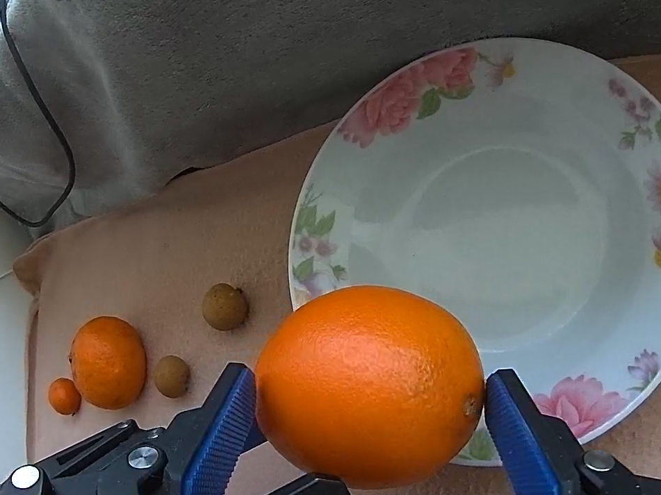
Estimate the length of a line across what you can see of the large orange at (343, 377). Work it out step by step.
Real span ≈ 6.5 cm
Edges: (262, 348), (478, 425)
Apparent span = √((478 - 262)² + (425 - 348)²) = 229 px
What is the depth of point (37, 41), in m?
0.15
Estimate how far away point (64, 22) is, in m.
0.13
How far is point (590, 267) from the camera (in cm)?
15.2
